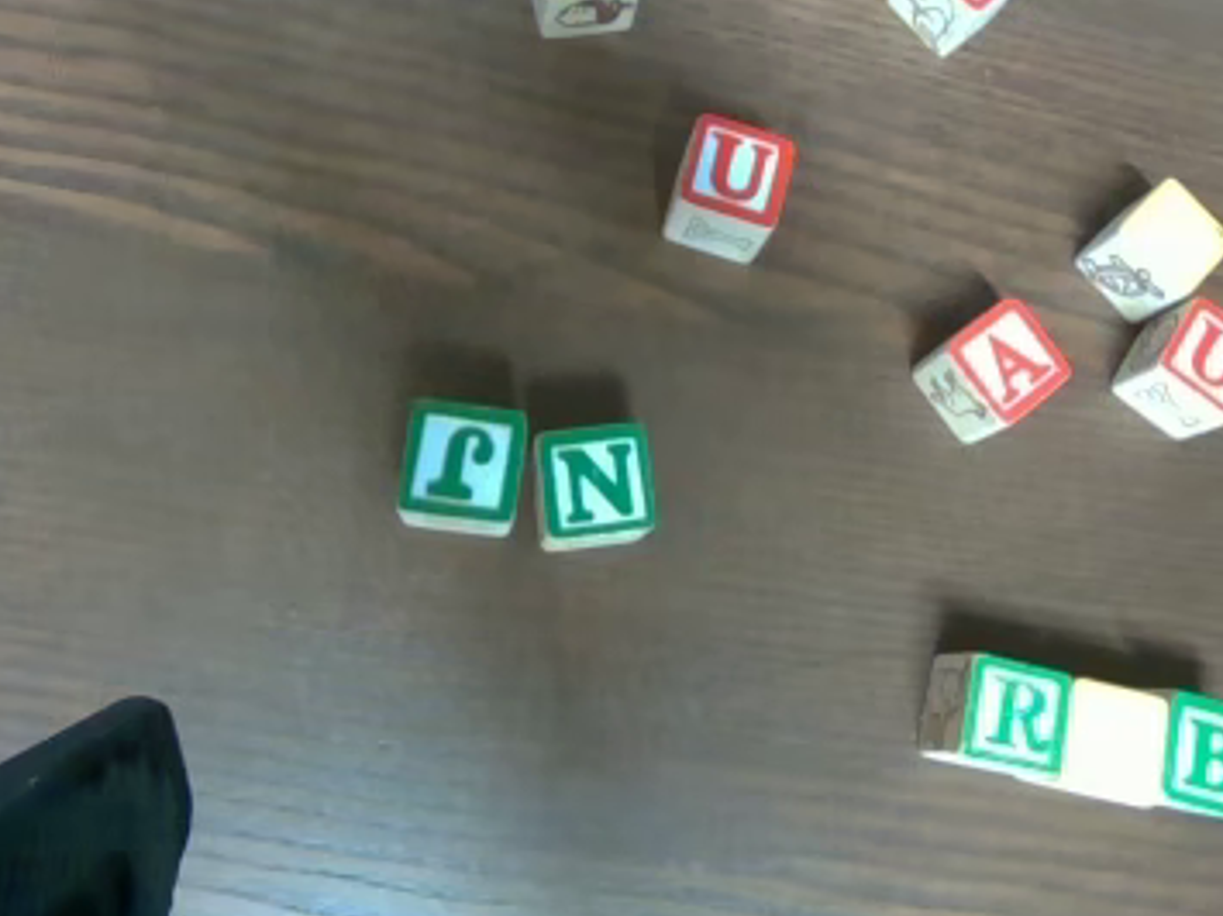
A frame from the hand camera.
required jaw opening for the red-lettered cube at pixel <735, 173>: 3.1 centimetres
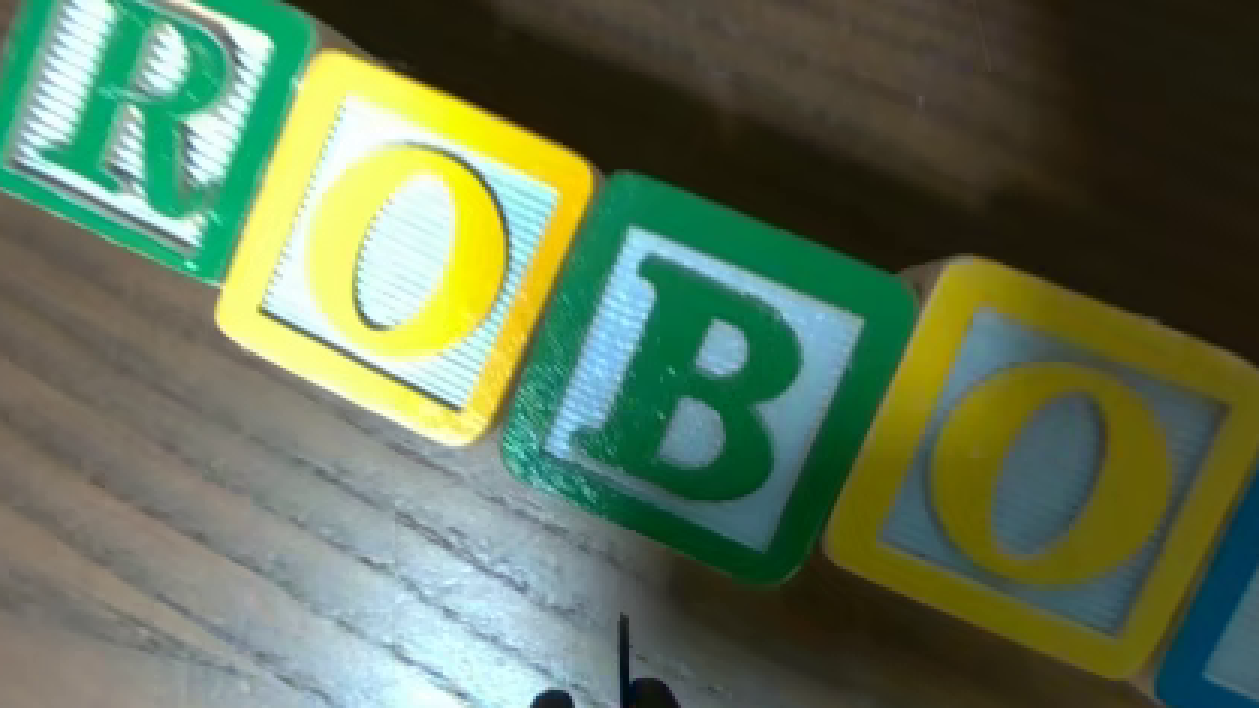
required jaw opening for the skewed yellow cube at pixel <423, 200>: 2.9 centimetres
